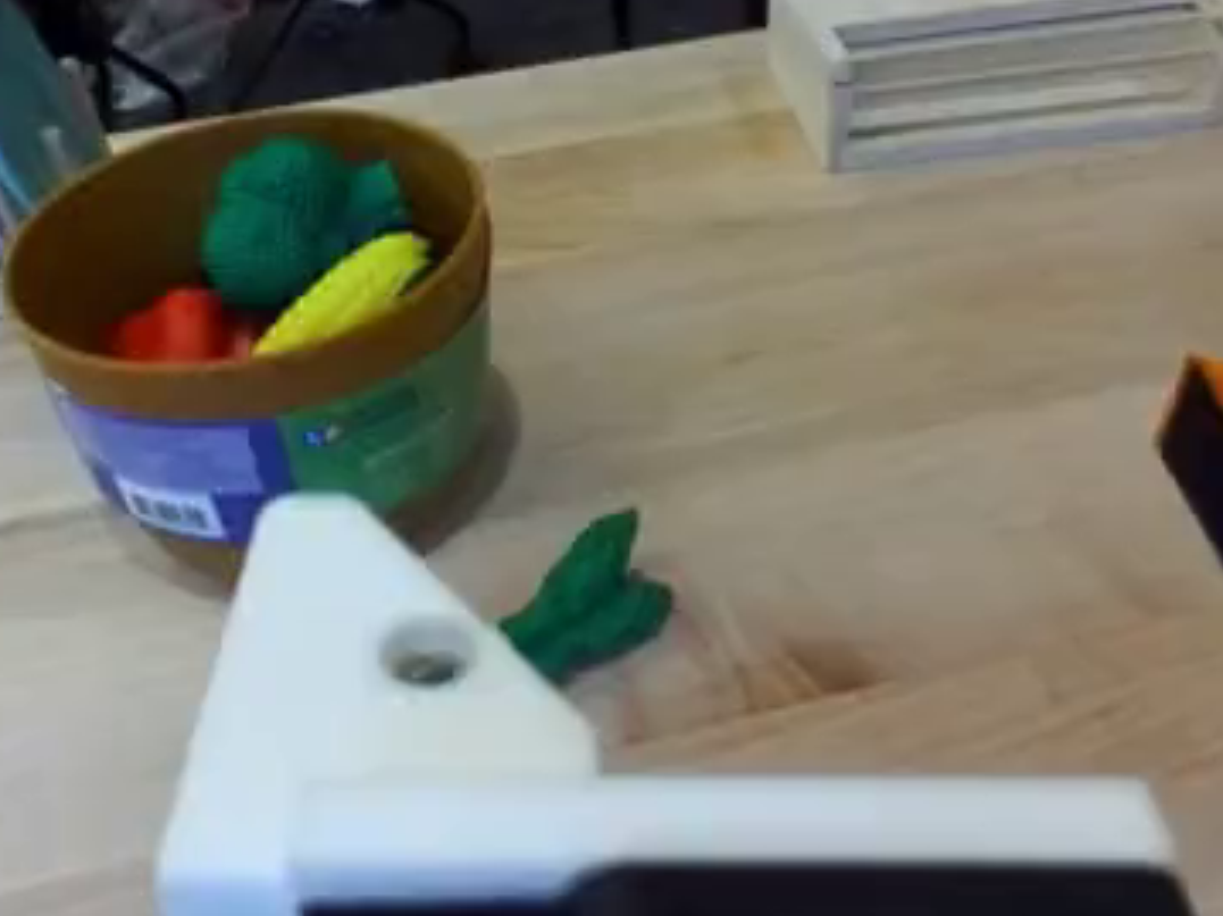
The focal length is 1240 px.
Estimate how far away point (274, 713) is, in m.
0.154
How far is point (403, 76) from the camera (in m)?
2.602
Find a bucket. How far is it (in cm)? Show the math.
Position in the image: (342, 417)
Opposite edges: (39, 361), (483, 293)
Apparent span = √((483 − 39)² + (361 − 293)²) = 449 px
Actual span ≈ 11.8 cm
Depth = focal length × actual span ÷ apparent span = 1240 × 11.8 ÷ 449 = 32.6 cm
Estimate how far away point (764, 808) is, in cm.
12.8
